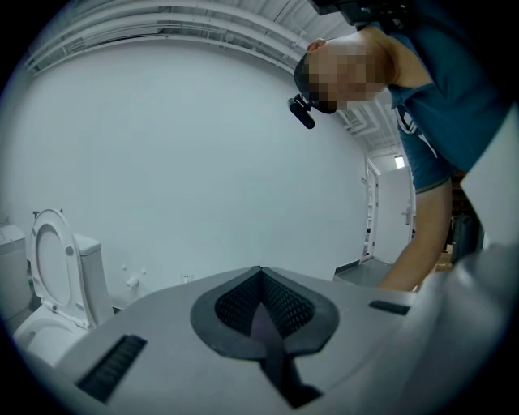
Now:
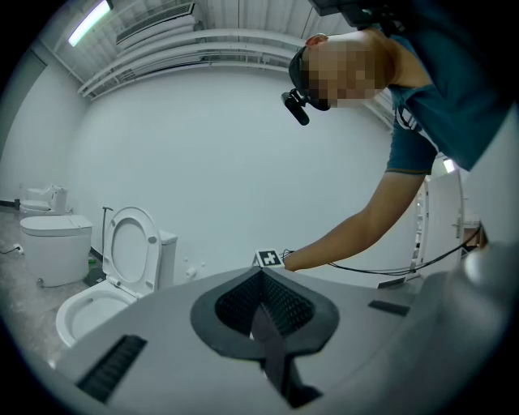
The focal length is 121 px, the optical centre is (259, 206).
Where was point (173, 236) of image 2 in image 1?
[94, 243]
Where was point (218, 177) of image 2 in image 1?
[151, 164]
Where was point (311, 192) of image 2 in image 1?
[262, 181]
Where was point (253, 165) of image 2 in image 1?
[194, 149]
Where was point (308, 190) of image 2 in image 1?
[258, 179]
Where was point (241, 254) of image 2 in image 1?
[184, 256]
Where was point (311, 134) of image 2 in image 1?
[265, 118]
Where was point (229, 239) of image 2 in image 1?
[168, 240]
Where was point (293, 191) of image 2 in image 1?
[241, 180]
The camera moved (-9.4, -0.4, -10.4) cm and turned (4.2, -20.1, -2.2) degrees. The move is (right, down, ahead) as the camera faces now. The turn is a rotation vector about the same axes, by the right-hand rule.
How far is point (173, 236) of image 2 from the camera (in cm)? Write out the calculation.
Match in image 1: (94, 243)
Lens distortion: too large to triangulate
Depth by eye ≈ 52.5 cm
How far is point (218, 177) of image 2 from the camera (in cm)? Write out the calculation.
Match in image 1: (151, 164)
Lens distortion: too large to triangulate
Depth by eye ≈ 89.6 cm
